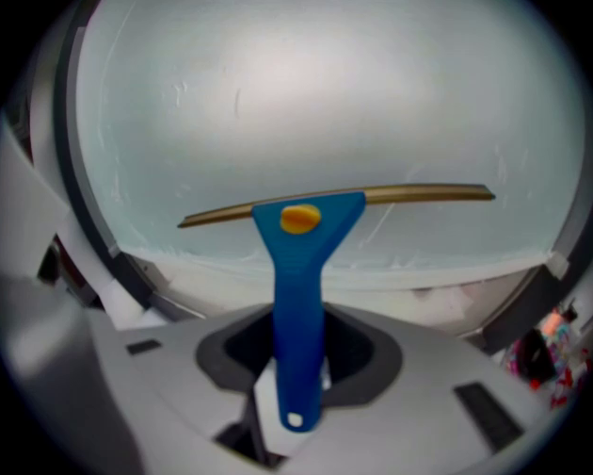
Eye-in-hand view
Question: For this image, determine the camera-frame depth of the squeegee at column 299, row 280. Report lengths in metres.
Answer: 0.080 m.

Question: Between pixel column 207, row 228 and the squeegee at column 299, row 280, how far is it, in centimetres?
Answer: 16.1 cm.

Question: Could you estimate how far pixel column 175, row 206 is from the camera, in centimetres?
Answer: 16.7 cm.

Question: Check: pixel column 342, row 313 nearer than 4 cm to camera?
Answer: No.

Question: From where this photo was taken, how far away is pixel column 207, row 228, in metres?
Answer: 0.175 m.

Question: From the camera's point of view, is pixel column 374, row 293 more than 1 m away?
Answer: No.

